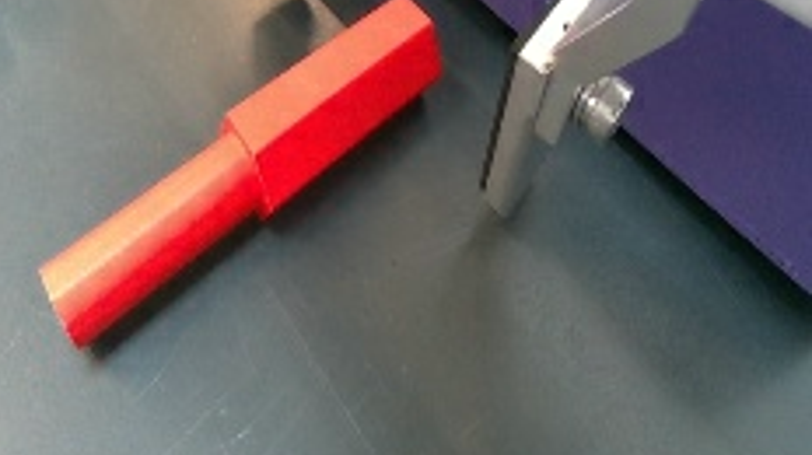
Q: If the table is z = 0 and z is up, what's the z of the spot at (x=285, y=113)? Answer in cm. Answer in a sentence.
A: It's 2.0 centimetres up.
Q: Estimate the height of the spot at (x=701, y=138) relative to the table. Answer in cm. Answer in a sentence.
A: Its height is 1.6 centimetres.
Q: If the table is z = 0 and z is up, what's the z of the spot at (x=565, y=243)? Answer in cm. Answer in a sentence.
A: It's 0.0 centimetres up.
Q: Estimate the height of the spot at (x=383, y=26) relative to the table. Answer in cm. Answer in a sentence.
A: It's 2.0 centimetres up.
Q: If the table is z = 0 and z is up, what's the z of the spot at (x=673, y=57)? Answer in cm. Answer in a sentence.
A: Its height is 2.7 centimetres.
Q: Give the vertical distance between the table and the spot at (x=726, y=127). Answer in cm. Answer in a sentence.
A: It's 2.2 centimetres up.
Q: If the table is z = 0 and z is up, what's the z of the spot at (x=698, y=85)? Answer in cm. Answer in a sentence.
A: It's 2.5 centimetres up.
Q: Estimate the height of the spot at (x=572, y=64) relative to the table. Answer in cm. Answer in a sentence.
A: Its height is 4.3 centimetres.
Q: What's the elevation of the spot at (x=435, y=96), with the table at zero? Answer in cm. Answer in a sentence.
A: It's 0.0 centimetres up.
